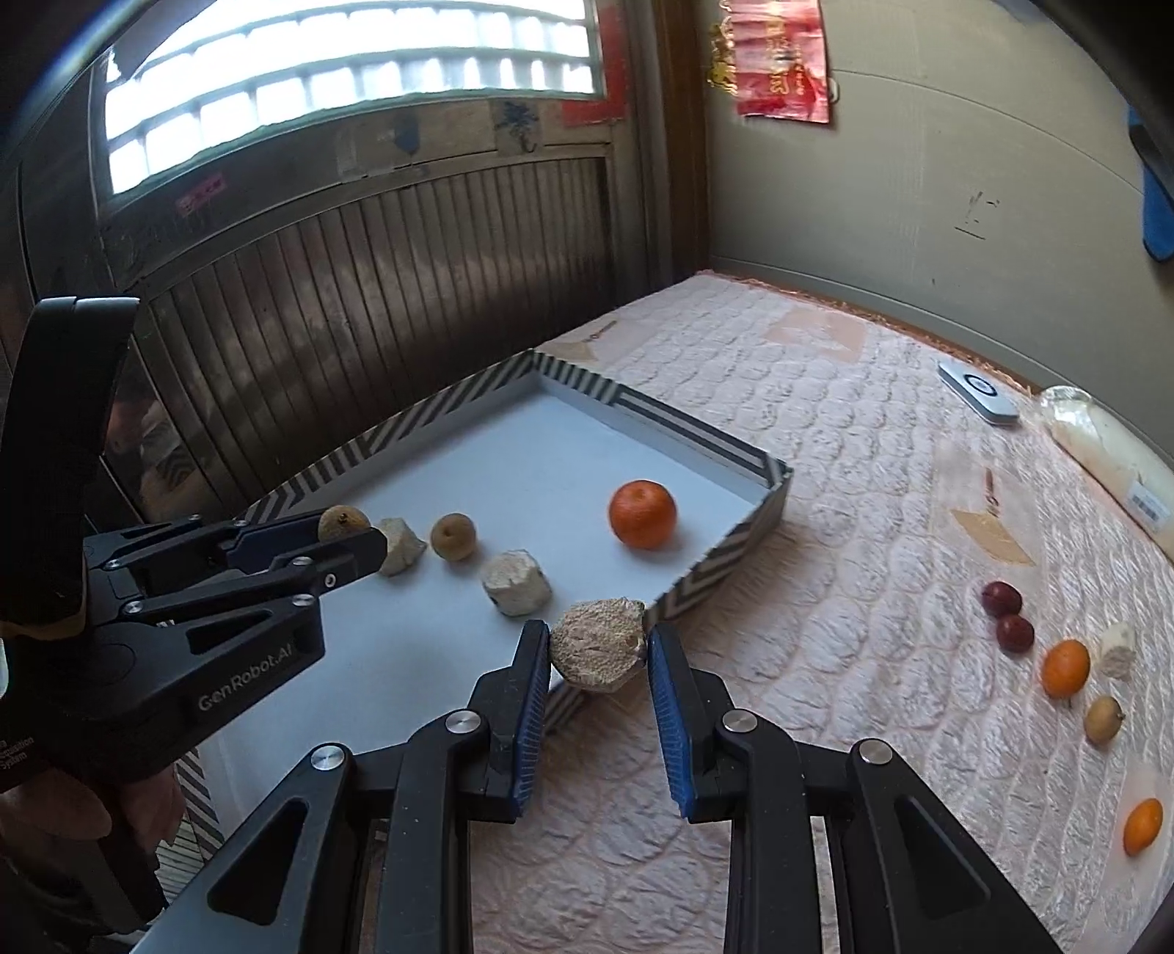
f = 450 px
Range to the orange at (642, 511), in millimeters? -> 213
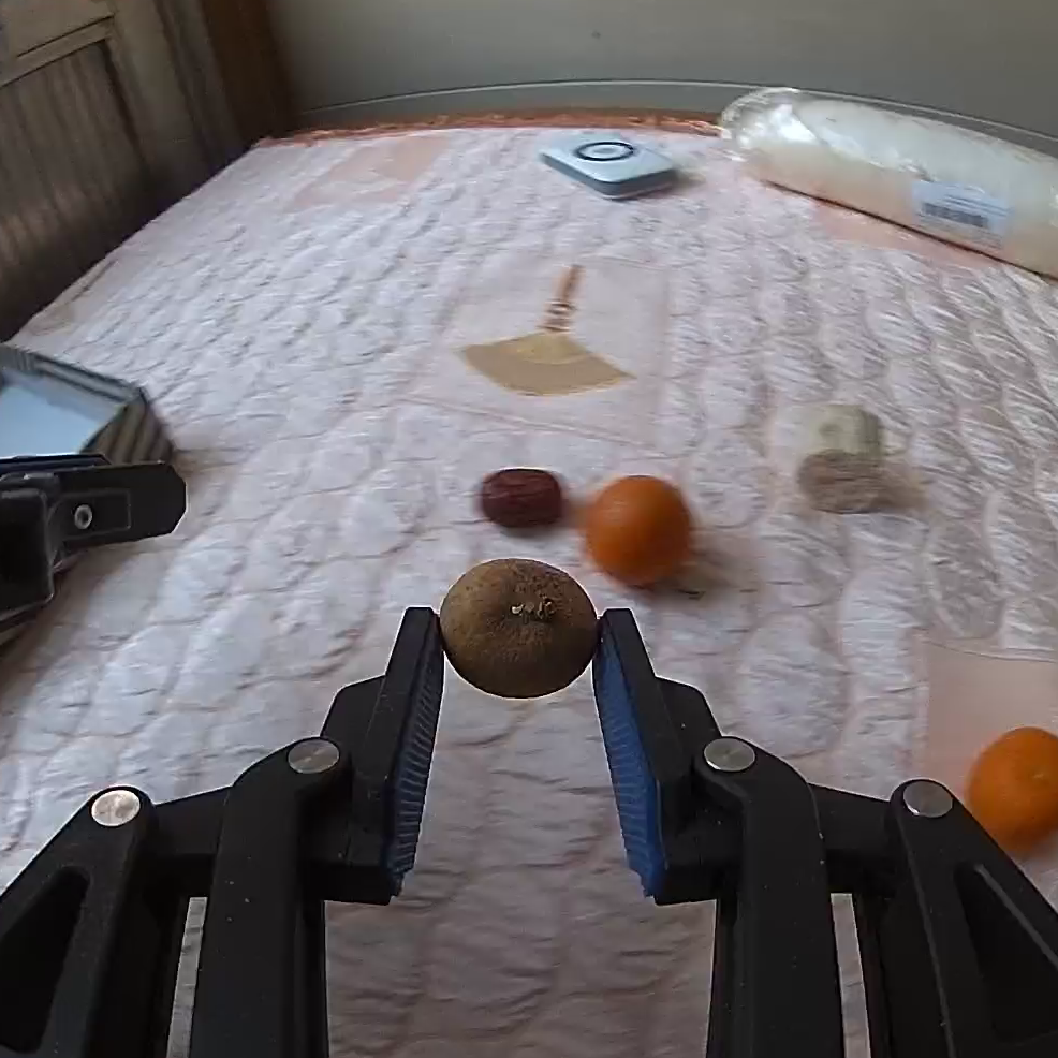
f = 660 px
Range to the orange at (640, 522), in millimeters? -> 178
